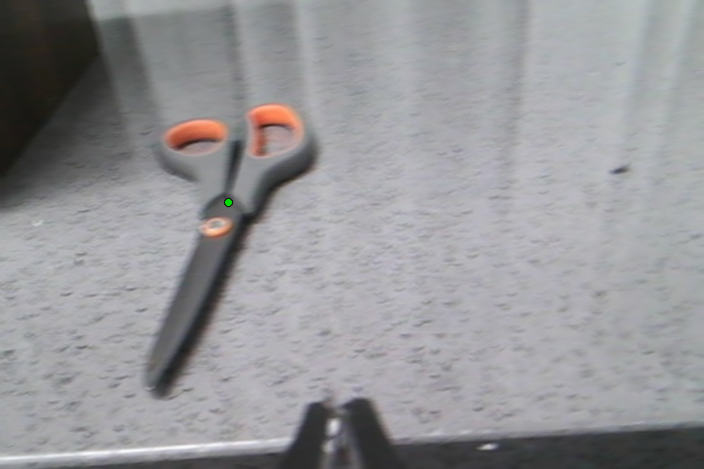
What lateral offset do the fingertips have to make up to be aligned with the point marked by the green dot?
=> 4.5 centimetres to the left, more or less.
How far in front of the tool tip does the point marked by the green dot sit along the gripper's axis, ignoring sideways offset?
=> About 15.9 centimetres, forward only.
